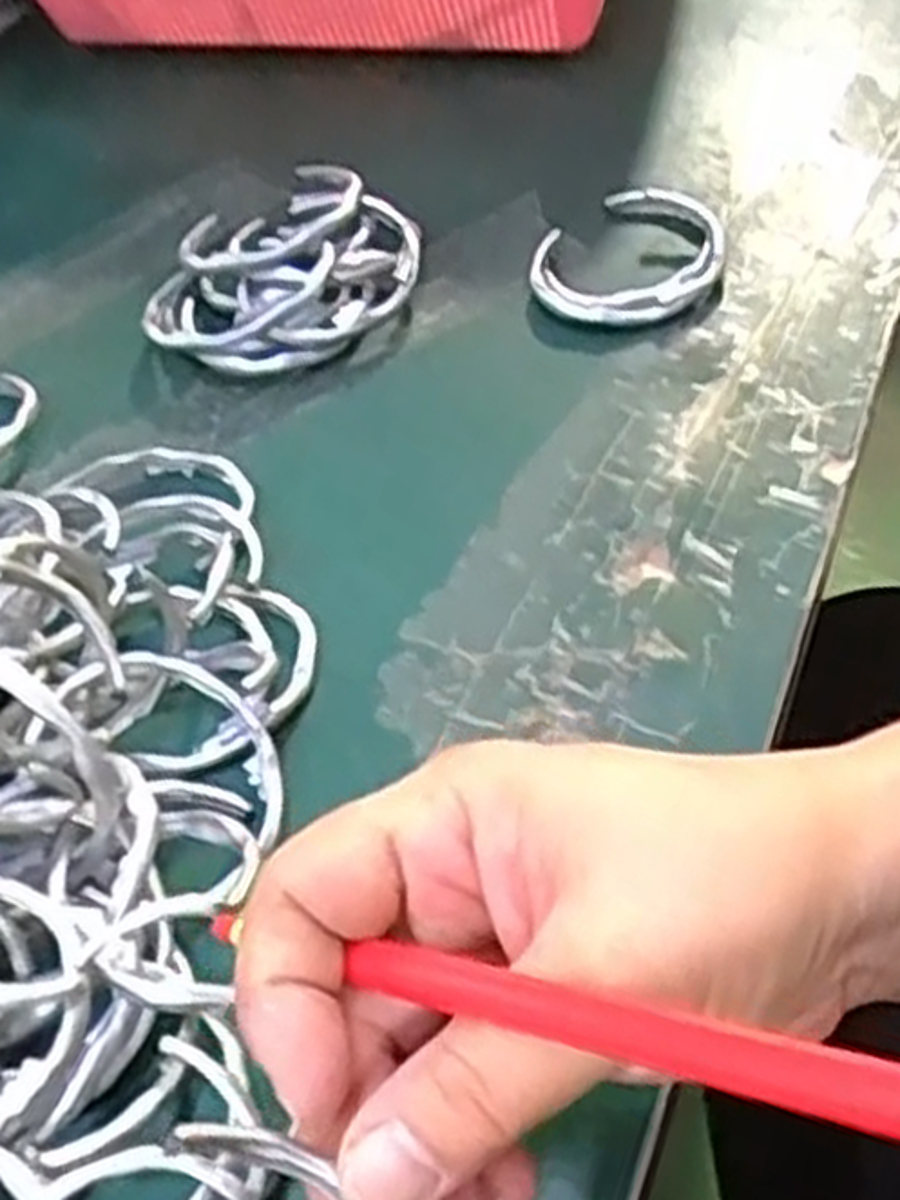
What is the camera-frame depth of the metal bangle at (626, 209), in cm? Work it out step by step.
Edge pixels: (530, 262), (725, 262)
Physical span across the line of sight ≈ 6.8 cm
Span in the image = 725 − 530 = 195 px
Focal length ≈ 1360 px
Depth = focal length × physical span ÷ span in the image = 1360 × 6.8 ÷ 195 = 47.4 cm
